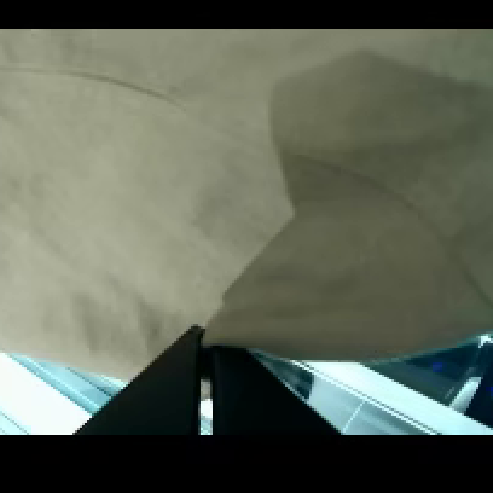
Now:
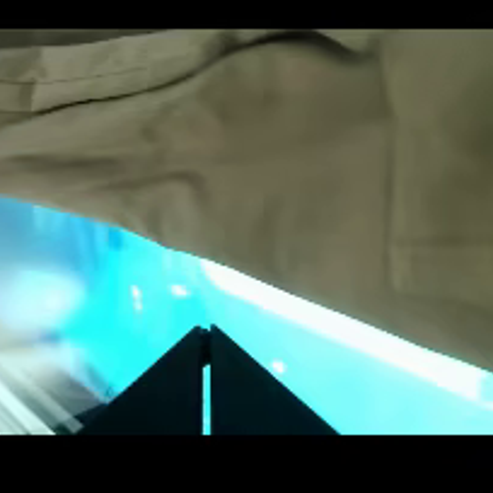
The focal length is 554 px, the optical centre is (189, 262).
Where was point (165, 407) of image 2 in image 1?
on the gripper
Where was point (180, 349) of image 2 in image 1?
on the gripper
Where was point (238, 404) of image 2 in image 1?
on the gripper
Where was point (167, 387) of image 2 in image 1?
on the gripper
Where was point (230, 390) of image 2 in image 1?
on the gripper
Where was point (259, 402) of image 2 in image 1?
on the gripper
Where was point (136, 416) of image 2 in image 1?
on the gripper
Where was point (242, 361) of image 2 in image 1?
on the gripper
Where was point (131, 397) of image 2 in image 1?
on the gripper
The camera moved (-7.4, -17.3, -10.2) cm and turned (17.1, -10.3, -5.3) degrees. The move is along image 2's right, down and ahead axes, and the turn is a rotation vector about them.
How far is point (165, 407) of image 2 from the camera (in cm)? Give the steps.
In image 1: it moves with the camera, so can't triangulate
Depth ≈ 11.3 cm
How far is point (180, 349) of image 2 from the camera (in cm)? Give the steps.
In image 1: it moves with the camera, so can't triangulate
Depth ≈ 14.7 cm
